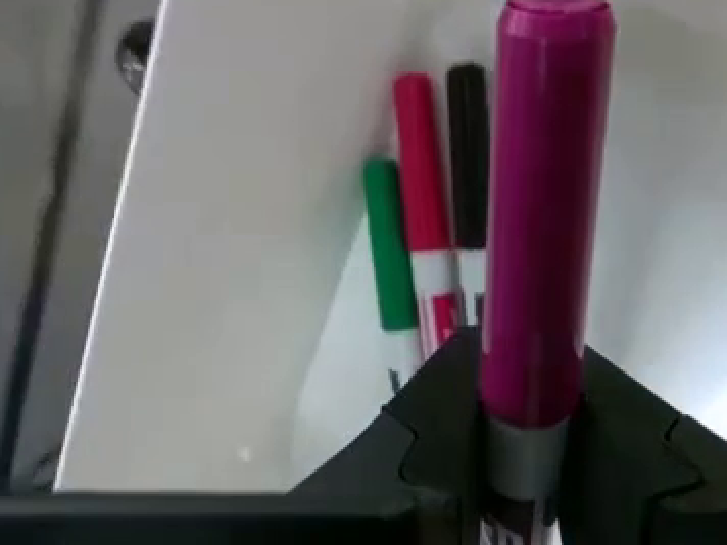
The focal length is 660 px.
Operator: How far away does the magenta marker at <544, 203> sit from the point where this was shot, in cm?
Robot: 6.2 cm
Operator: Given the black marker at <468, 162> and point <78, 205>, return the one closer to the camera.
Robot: the black marker at <468, 162>
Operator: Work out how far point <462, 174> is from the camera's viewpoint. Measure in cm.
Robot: 17.0 cm
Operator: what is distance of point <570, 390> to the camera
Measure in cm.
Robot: 7.4 cm
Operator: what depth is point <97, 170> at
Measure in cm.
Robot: 165.8 cm
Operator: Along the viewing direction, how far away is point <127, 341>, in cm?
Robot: 15.0 cm
